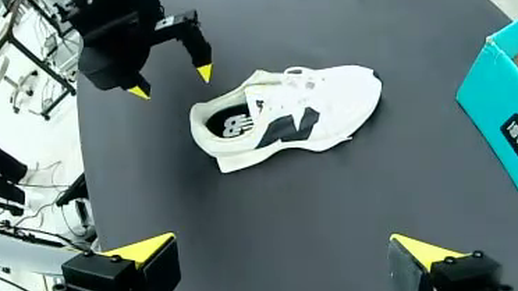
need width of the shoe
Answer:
about 112 mm
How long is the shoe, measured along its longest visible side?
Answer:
about 286 mm
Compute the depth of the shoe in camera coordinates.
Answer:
about 386 mm
